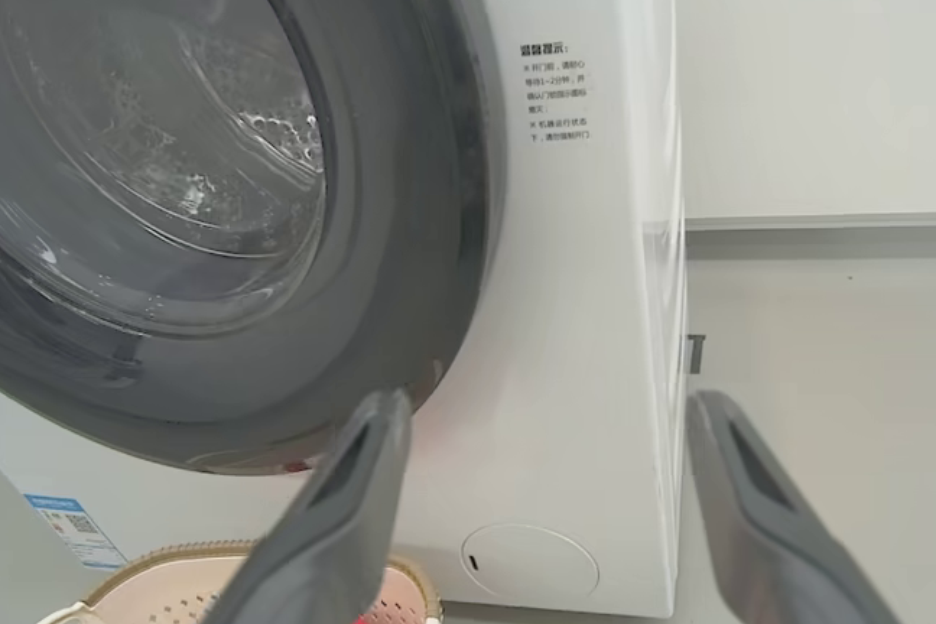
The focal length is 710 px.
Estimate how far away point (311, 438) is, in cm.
44.4
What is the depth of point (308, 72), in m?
0.32
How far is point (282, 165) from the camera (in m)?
0.41
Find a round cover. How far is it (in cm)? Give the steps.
Position in the image: (529, 562)
Edge pixels: (465, 565), (597, 565)
Apparent size = 597 - 465 = 132 px
Real size: about 10.5 cm
Distance from the camera = focal length * real size / apparent size = 710 * 10.5 / 132 = 56.5 cm
